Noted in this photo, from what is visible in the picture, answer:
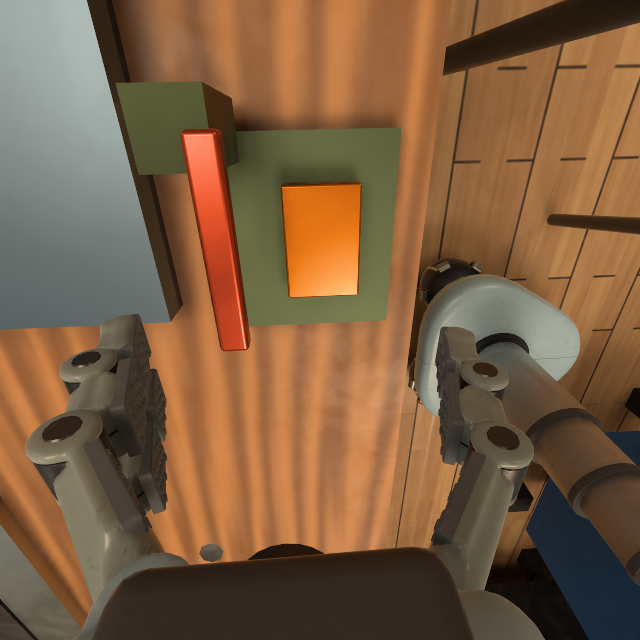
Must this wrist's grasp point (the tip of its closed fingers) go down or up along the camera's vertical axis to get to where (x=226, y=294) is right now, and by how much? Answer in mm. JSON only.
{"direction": "up", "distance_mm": 28}

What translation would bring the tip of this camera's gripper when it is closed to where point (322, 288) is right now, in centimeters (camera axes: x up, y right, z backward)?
(4.0, 1.1, -14.2)

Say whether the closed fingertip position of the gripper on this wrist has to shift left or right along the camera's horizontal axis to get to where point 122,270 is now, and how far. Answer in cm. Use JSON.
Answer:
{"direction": "left", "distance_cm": 14.4}

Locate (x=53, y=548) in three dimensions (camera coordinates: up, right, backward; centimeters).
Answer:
(-32.6, -38.0, -48.8)

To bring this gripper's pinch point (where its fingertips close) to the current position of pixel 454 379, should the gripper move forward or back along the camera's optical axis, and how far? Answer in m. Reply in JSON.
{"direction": "back", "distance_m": 0.032}

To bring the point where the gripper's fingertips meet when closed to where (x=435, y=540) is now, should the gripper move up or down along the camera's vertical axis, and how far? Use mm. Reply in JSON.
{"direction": "down", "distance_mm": 33}

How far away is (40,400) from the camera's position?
36.4 centimetres

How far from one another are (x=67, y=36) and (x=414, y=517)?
2123mm

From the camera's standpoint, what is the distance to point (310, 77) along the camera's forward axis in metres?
0.24

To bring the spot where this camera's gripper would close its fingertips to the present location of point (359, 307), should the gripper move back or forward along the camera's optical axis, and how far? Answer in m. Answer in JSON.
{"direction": "forward", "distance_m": 0.173}

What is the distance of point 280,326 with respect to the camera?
33.6 centimetres

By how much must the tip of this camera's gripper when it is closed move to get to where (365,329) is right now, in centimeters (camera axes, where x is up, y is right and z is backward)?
(0.4, 5.5, -19.8)

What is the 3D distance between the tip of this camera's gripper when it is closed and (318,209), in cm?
14.8

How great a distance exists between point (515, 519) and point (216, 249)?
7.635ft

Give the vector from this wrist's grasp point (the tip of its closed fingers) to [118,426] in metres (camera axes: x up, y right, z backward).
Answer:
(-0.014, -0.043, 0.057)

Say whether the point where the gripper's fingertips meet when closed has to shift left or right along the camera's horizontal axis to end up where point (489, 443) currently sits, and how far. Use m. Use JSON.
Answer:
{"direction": "right", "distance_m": 0.053}

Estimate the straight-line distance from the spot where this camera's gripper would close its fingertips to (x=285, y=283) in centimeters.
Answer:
16.5

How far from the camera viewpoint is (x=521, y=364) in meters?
0.88

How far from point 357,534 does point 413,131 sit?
0.53 m

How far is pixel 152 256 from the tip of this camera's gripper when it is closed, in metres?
0.18
